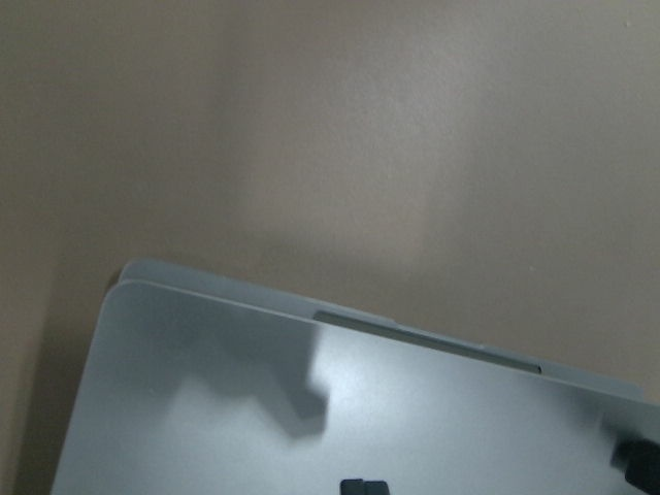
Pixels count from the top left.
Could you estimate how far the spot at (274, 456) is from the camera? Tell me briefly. The spot at (274, 456) is at a depth of 214 mm.
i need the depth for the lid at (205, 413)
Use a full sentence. The distance between the lens and the lid at (205, 413) is 205 mm.
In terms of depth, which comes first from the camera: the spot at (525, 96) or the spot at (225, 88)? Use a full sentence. Out of the spot at (525, 96) and the spot at (225, 88), closest to the camera is the spot at (225, 88).
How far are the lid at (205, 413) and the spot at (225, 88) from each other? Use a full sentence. distance from the lid at (205, 413) to the spot at (225, 88) is roughly 145 mm
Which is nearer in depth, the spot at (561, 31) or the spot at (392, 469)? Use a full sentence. Of the spot at (561, 31) and the spot at (392, 469), the lower depth value goes to the spot at (392, 469).
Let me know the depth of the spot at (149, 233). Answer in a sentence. The distance between the camera and the spot at (149, 233) comes out to 207 mm.
